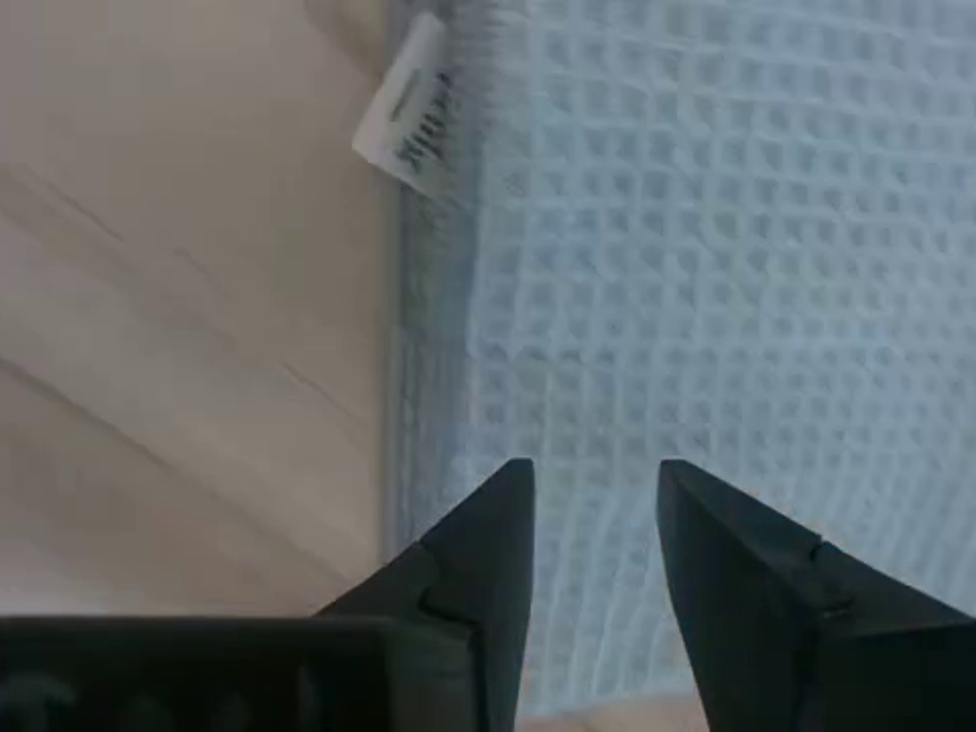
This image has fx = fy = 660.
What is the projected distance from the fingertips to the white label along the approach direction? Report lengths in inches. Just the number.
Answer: 0.9
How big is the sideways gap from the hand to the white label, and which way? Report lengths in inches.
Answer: left by 1.3
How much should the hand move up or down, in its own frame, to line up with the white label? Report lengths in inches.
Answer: up by 2.2
